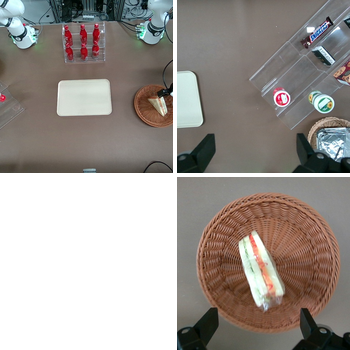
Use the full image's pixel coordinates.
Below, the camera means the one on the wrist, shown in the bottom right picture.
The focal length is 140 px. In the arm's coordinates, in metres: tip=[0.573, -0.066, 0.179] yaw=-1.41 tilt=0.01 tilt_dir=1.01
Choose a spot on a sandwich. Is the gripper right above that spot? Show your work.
Sandwich: at (260, 269)
Spot straight below the gripper: (262, 293)
Gap right in the image ≈ -0.005 m
Gap up in the image ≈ 0.033 m
Image right, in the arm's axes = (cos(yaw), sin(yaw)) = (cos(-1.41), sin(-1.41)) = (0.160, -0.987)
Image up, in the arm's axes = (-sin(yaw), cos(yaw)) = (0.987, 0.160)
Move = gap right * image right + gap up * image up = -0.005 * (0.160, -0.987) + 0.033 * (0.987, 0.160) = (0.032, 0.010) m
New position = tip + move = (0.573, -0.066) + (0.032, 0.010) = (0.605, -0.056) m
Length of the move = sqrt(0.032^2 + 0.010^2) = 0.034 m
Lined up (within 0.02 m)? 0.034 >= 0.02, so no
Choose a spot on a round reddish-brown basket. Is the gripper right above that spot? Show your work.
Round reddish-brown basket: at (306, 259)
Spot straight below the gripper: (262, 293)
Gap right in the image ≈ 0.093 m
Gap up in the image ≈ 0.039 m
Image right, in the arm's axes = (cos(yaw), sin(yaw)) = (cos(-1.41), sin(-1.41)) = (0.160, -0.987)
Image up, in the arm's axes = (-sin(yaw), cos(yaw)) = (0.987, 0.160)
Move = gap right * image right + gap up * image up = 0.093 * (0.160, -0.987) + 0.039 * (0.987, 0.160) = (0.053, -0.086) m
New position = tip + move = (0.573, -0.066) + (0.053, -0.086) = (0.626, -0.152) m
Length of the move = sqrt(0.053^2 + (-0.086)^2) = 0.101 m
Lined up (within 0.02 m)? 0.101 >= 0.02, so no
